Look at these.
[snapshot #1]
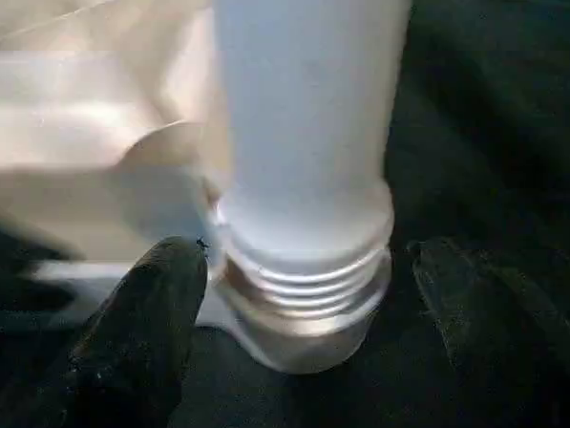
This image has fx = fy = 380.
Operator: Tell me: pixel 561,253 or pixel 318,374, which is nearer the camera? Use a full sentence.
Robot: Comparing pixel 561,253 with pixel 318,374, the nearer to the camera is pixel 318,374.
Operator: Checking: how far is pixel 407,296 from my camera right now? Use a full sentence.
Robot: From the viewpoint of this photo, pixel 407,296 is 178 millimetres away.
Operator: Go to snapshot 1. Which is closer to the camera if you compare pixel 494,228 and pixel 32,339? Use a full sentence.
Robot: Measured from the camera, the closer of pixel 494,228 and pixel 32,339 is pixel 32,339.
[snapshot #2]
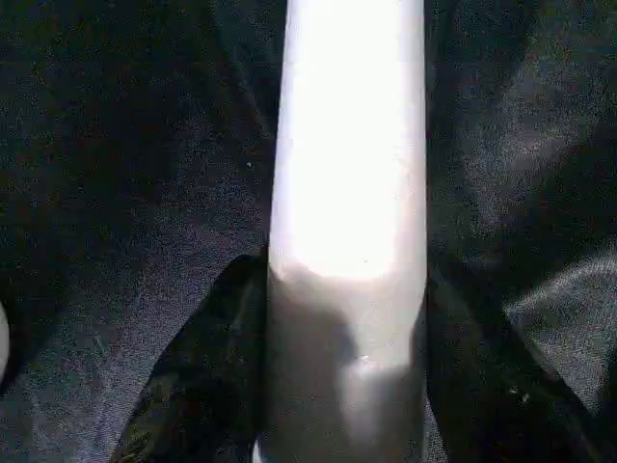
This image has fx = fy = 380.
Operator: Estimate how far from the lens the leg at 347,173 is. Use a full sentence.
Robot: The leg at 347,173 is at a depth of 83 millimetres.
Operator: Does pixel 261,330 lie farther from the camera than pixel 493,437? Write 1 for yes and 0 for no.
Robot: 1
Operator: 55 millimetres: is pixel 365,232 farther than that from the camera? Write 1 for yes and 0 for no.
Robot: 1
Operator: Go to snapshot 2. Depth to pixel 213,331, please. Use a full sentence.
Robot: The estimated depth of pixel 213,331 from the camera is 70 millimetres.
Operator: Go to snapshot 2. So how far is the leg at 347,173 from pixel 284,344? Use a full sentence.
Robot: The 3D distance between the leg at 347,173 and pixel 284,344 comes to 40 millimetres.
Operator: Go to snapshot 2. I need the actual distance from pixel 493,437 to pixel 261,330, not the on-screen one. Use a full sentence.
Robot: The 3D distance between pixel 493,437 and pixel 261,330 comes to 50 millimetres.
